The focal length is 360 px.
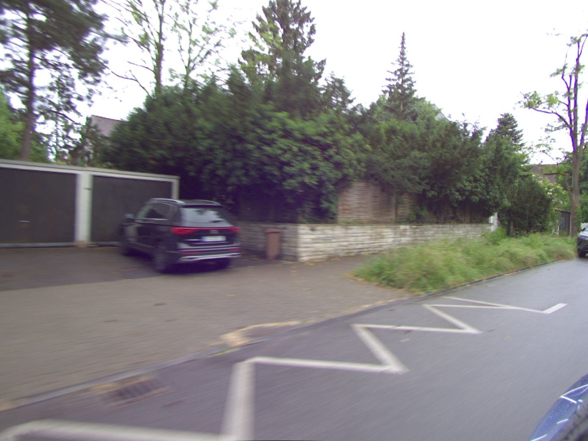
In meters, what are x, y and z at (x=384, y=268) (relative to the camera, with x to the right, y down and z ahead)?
(2.21, 1.07, 8.51)

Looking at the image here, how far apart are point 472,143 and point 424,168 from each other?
2.11 metres

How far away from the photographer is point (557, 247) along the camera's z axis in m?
14.7

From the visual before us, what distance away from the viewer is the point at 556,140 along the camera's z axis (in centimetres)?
2275

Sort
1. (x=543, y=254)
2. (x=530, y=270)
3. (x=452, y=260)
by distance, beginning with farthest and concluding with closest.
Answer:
(x=543, y=254) → (x=530, y=270) → (x=452, y=260)

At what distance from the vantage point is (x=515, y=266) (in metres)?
11.3

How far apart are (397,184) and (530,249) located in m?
4.71

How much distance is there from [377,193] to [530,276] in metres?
5.78

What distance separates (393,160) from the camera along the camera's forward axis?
15660 mm

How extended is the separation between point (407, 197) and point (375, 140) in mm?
2682

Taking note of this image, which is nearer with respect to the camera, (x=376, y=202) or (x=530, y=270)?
(x=530, y=270)

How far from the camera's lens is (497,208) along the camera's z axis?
20.4 m

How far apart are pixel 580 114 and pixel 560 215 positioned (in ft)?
36.4

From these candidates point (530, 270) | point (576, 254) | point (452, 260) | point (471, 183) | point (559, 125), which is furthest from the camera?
point (559, 125)

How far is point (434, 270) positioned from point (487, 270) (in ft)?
8.52

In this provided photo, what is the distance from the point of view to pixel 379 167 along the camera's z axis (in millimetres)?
13596

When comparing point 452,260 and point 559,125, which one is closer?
point 452,260

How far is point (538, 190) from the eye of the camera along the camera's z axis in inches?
985

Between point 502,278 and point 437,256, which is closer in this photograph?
point 437,256

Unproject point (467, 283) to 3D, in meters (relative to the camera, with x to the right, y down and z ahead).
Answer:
(4.18, 1.41, 8.68)

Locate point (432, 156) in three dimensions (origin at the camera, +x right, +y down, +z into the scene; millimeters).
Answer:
(5712, -2469, 14667)

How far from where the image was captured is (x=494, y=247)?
12.4 metres

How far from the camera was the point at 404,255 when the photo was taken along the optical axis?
28.6 ft
